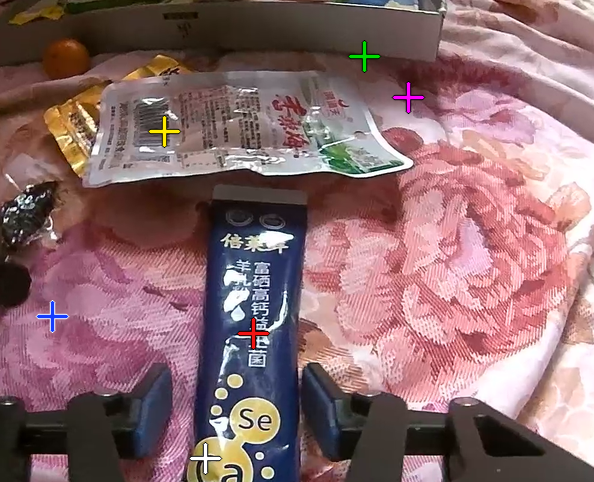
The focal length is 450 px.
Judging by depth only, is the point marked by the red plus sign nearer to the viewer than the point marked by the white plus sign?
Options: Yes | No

No

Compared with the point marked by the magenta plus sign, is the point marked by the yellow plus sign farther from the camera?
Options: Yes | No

No

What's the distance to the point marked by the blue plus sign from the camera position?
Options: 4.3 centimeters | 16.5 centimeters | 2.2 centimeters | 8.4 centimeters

16.5 centimeters

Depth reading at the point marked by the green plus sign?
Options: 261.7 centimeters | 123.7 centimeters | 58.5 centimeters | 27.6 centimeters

27.6 centimeters

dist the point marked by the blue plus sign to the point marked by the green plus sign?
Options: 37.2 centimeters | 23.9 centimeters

23.9 centimeters

